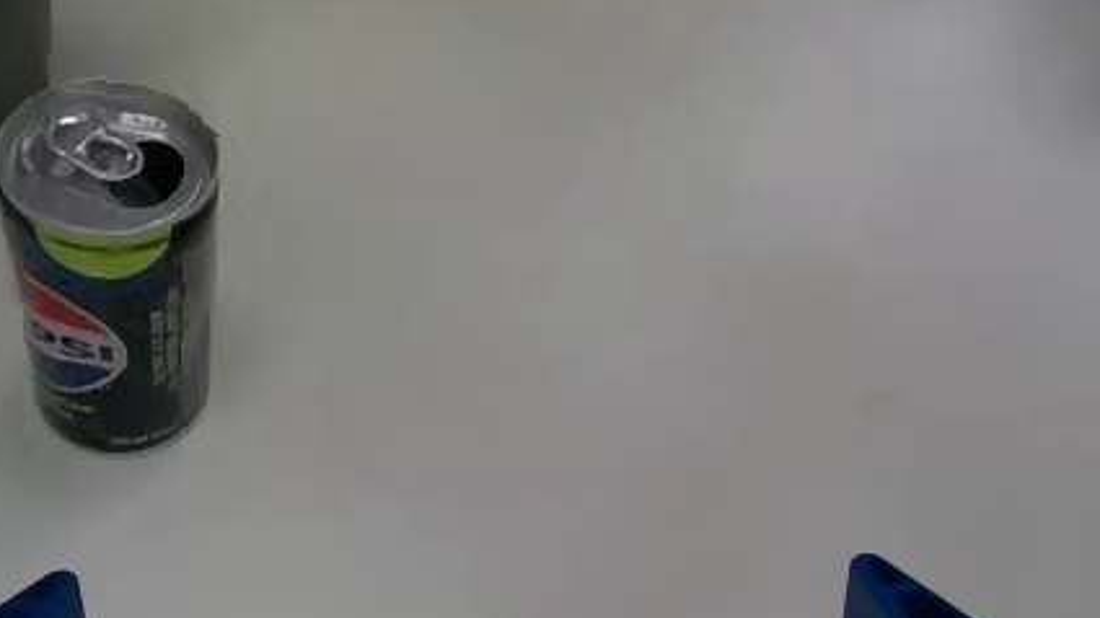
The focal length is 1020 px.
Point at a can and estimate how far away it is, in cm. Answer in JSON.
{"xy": [110, 226], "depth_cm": 23.5}
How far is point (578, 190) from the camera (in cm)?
43.1
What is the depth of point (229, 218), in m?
0.378
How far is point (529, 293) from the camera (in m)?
0.389
